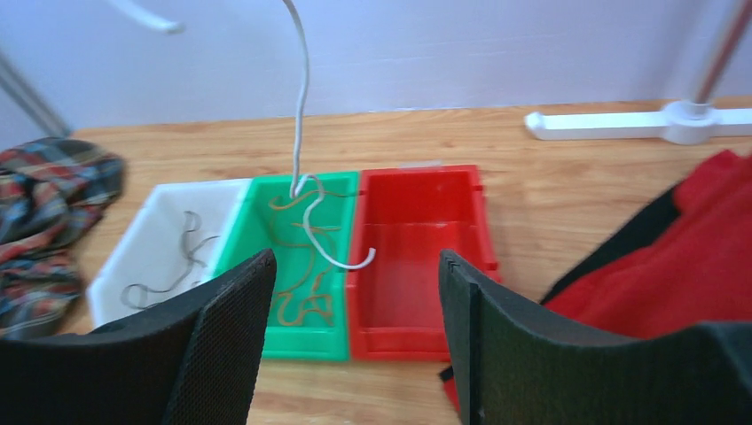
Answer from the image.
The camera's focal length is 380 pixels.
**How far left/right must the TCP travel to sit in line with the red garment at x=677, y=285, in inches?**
right: 4.6in

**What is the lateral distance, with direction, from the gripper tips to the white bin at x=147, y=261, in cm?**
left: 23.5cm

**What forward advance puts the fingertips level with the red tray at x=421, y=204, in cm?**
19.2cm

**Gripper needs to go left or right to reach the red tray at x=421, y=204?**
right

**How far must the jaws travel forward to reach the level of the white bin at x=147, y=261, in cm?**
13.7cm

